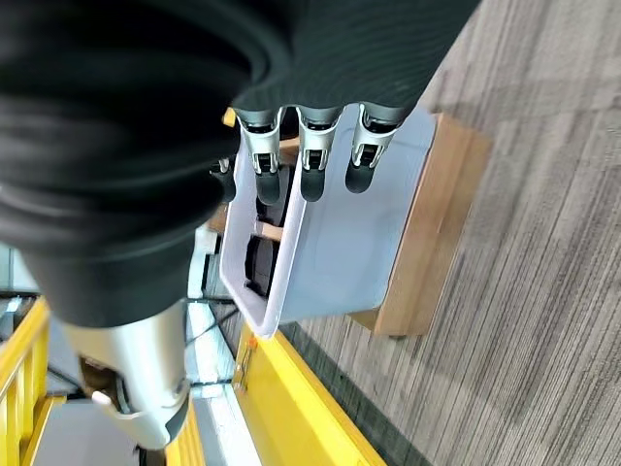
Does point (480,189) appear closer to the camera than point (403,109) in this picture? no
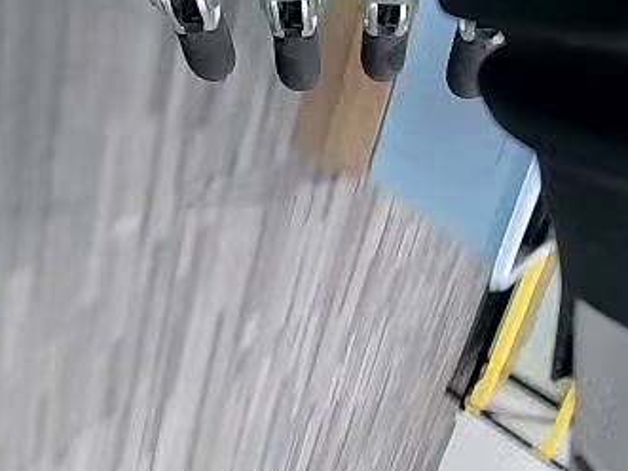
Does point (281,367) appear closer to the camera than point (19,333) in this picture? no
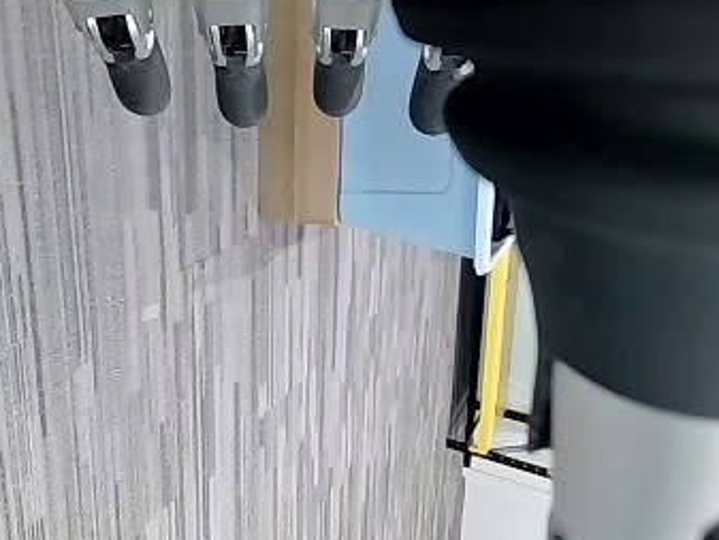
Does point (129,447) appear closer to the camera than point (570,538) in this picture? no
